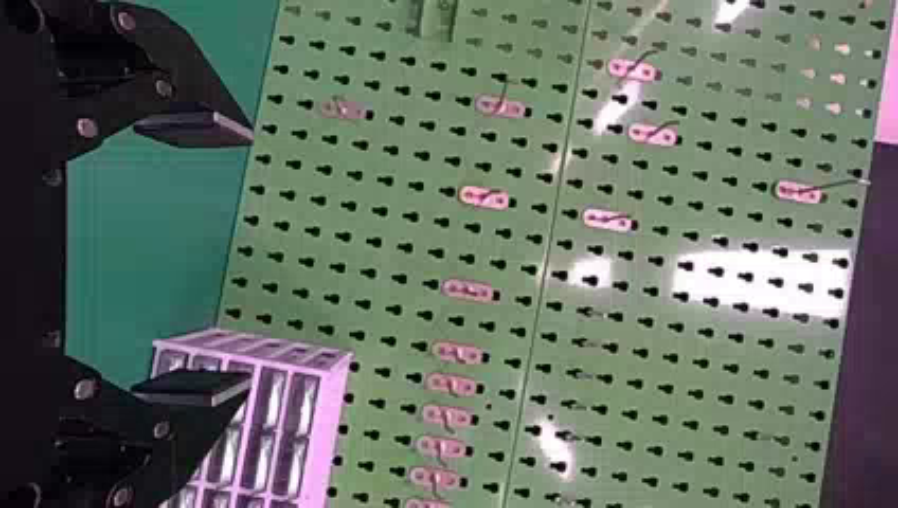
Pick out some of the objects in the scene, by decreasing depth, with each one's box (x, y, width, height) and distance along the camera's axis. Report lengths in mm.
- pink pegboard hook: [608, 59, 51, 24]; 733 mm
- pink pegboard hook: [629, 121, 49, 27]; 731 mm
- pink pegboard hook: [477, 95, 50, 24]; 731 mm
- pink pegboard hook: [775, 178, 95, 27]; 729 mm
- pink pegboard hook: [582, 210, 53, 23]; 728 mm
- pink pegboard hook: [320, 95, 49, 26]; 727 mm
- pink pegboard hook: [460, 186, 50, 24]; 725 mm
- green perforated pegboard: [220, 0, 672, 508]; 724 mm
- pink pegboard hook: [443, 279, 55, 24]; 723 mm
- pink pegboard hook: [434, 343, 51, 21]; 718 mm
- pink pegboard hook: [426, 373, 53, 25]; 716 mm
- pink pegboard hook: [421, 404, 56, 30]; 714 mm
- pink pegboard hook: [415, 436, 53, 30]; 713 mm
- pink pegboard hook: [409, 468, 57, 25]; 712 mm

